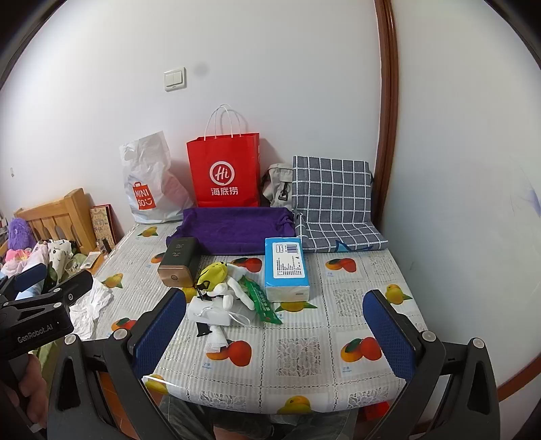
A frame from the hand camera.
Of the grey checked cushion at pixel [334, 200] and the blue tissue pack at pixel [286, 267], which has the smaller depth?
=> the blue tissue pack
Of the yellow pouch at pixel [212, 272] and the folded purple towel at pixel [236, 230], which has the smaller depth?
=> the yellow pouch
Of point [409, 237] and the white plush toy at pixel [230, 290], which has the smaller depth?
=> the white plush toy at pixel [230, 290]
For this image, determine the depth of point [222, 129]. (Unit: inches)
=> 27.3 in
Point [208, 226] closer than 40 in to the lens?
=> yes
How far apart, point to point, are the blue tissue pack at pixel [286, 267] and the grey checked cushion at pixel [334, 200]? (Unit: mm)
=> 318 mm
